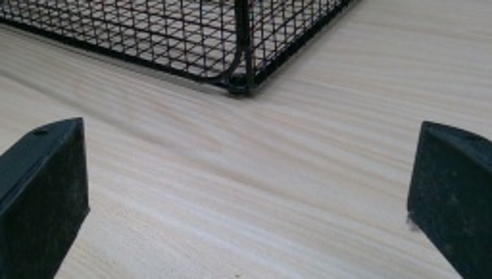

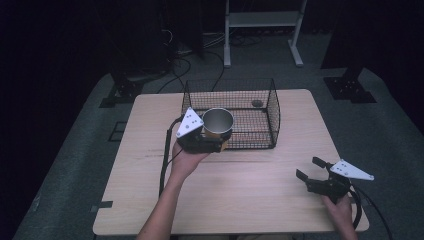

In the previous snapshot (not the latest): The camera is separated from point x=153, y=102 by 24.2 centimeters.
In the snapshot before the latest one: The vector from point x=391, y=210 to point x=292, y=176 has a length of 4.2 centimeters.
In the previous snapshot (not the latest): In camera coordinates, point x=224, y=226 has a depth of 17.1 centimeters.
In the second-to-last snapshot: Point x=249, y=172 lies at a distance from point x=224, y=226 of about 3.3 centimeters.
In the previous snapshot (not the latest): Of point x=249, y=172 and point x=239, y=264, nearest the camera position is point x=239, y=264.
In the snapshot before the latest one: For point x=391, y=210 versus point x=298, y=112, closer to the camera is point x=391, y=210.
